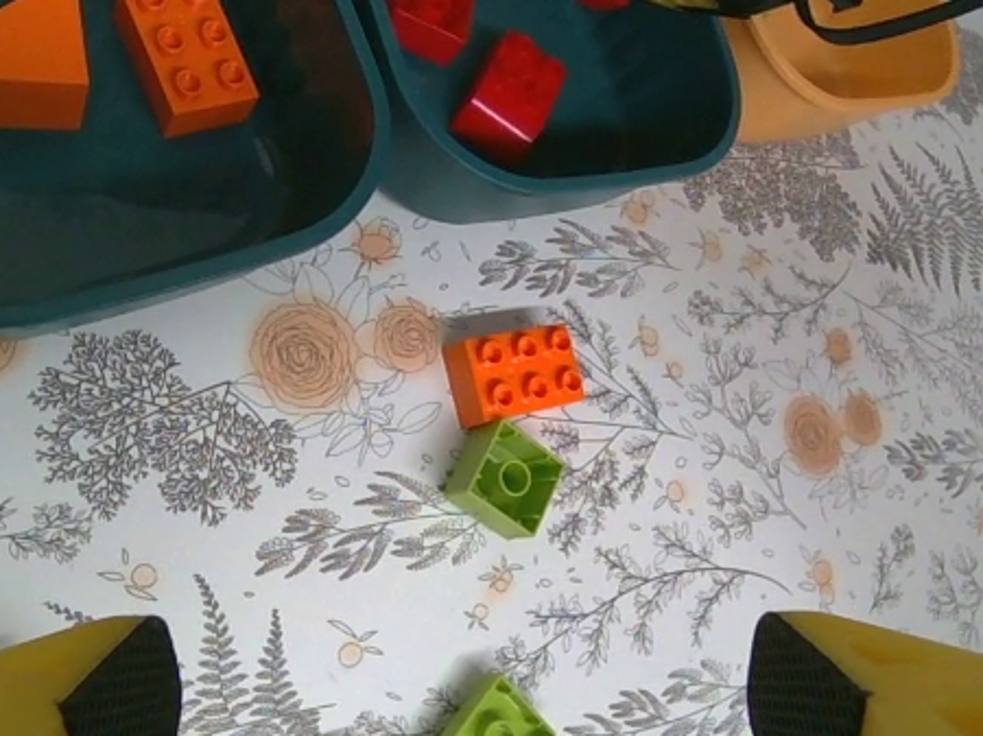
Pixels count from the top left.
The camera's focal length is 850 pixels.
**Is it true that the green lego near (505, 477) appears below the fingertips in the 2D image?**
No.

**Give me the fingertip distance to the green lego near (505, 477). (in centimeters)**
23 centimeters.

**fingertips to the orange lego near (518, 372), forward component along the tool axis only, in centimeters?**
22 centimeters.

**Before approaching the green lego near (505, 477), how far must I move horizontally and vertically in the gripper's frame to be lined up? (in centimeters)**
Right by 2 centimeters and down by 11 centimeters.

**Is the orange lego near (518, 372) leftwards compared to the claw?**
No.

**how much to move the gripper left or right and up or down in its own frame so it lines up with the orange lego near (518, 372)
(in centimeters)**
Right by 2 centimeters and down by 8 centimeters.

